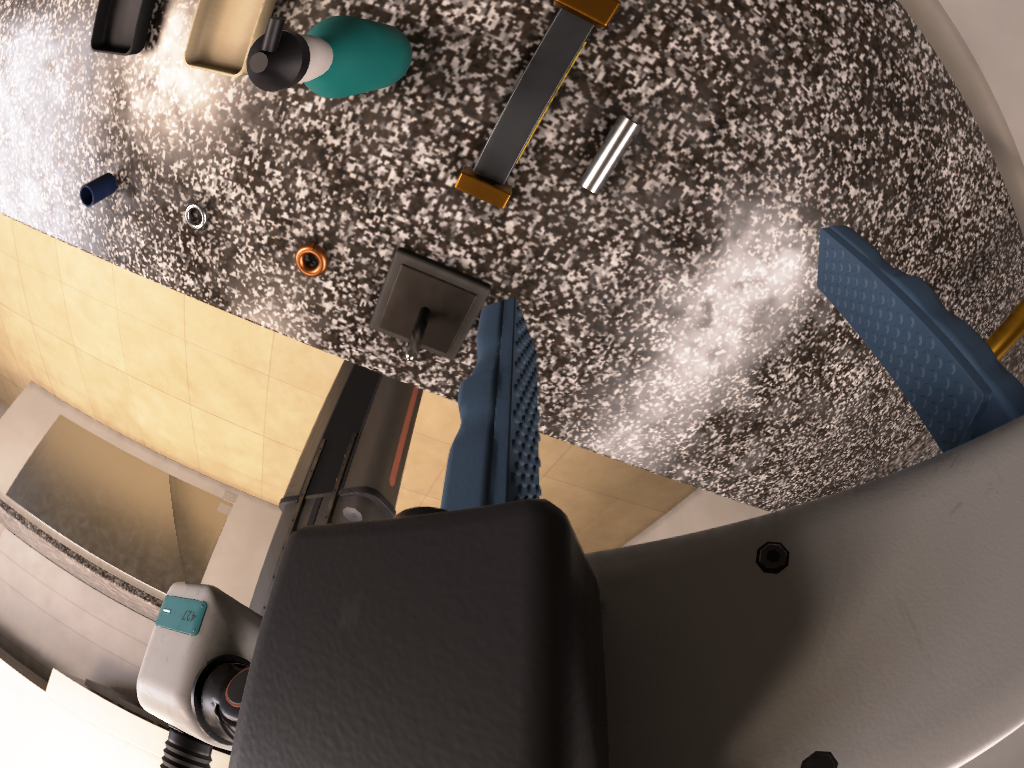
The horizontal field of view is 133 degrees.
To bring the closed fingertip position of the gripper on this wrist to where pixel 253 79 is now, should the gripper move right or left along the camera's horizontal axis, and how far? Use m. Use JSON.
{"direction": "left", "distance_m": 0.130}

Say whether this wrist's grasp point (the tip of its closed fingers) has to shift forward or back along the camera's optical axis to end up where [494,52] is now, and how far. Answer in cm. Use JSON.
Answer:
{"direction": "forward", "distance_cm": 14.9}

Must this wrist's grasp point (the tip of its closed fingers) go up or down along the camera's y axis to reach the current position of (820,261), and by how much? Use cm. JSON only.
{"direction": "up", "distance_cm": 2.0}

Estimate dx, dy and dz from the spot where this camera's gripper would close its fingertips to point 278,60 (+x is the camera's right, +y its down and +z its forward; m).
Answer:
(-0.111, -0.128, 0.008)

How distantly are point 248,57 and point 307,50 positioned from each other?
0.030m

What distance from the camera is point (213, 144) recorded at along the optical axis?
1.049ft

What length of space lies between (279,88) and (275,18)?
0.037 metres

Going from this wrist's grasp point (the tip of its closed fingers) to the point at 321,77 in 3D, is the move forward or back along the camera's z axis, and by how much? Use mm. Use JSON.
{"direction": "forward", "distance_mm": 64}

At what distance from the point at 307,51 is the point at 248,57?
3.0 centimetres

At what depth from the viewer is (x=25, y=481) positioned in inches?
57.46

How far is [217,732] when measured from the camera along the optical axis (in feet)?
0.966

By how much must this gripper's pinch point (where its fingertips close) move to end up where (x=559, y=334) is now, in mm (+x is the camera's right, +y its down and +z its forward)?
(45, -34, 330)

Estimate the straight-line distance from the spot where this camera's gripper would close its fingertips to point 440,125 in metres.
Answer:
0.284

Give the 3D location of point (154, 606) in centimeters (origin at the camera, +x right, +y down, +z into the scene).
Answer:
(-190.3, 118.4, 160.0)

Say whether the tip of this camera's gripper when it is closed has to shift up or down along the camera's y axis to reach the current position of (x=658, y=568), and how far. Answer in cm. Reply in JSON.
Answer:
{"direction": "down", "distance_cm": 4.1}

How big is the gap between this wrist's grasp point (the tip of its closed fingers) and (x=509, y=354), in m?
0.030

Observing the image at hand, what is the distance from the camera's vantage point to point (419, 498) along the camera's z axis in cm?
225.4

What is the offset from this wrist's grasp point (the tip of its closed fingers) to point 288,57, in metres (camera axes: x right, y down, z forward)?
(-0.108, -0.131, 0.010)

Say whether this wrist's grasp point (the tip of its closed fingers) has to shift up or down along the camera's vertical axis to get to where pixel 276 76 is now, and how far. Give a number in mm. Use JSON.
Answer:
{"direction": "up", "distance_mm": 125}

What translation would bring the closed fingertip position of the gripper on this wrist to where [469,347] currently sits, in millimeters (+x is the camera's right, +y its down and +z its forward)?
(-51, -21, 344)
